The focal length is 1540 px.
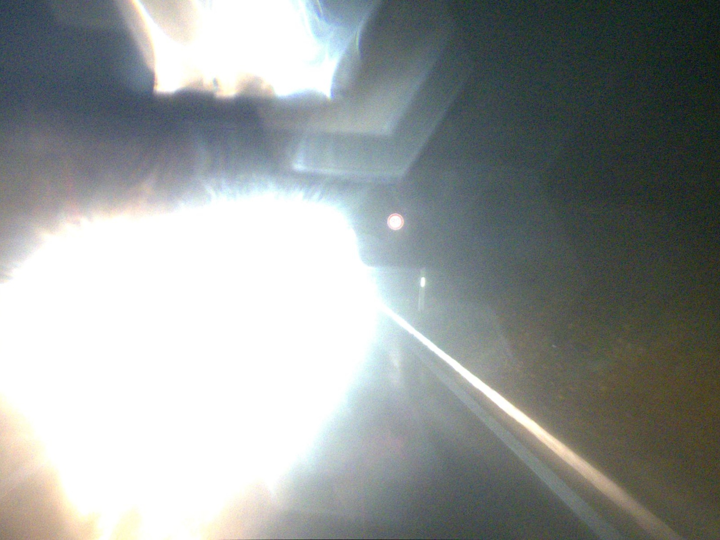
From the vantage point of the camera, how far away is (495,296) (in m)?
23.5

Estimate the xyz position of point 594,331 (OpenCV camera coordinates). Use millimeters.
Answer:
(2710, 710, 17822)

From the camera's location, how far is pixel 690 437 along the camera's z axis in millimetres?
11709

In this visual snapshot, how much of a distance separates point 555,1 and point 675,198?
12085 millimetres

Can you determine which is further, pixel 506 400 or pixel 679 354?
pixel 506 400

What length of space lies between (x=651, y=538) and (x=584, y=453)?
2.81 meters

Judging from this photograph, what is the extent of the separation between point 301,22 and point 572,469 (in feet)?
129

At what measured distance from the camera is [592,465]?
10523 millimetres

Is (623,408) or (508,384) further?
(508,384)

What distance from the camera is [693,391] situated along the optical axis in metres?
13.1

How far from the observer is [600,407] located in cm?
1388

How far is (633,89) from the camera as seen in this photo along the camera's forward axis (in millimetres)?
29780

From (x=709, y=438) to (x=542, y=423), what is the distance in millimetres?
1817

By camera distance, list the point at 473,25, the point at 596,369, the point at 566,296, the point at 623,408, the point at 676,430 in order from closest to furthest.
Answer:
the point at 676,430, the point at 623,408, the point at 596,369, the point at 566,296, the point at 473,25

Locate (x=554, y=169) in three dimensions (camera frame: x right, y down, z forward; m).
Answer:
(5.09, -2.61, 40.43)

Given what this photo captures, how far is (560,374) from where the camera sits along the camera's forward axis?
16409mm

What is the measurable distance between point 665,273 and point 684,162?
7.36m

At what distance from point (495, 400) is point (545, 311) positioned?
5479 mm

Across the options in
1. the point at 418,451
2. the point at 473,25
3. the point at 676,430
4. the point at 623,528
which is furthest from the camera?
the point at 418,451

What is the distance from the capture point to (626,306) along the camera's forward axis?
17.7 metres

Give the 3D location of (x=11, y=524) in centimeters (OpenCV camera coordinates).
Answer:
(-206, 149, 909)

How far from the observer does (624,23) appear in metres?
30.6

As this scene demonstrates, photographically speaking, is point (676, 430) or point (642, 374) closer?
point (676, 430)
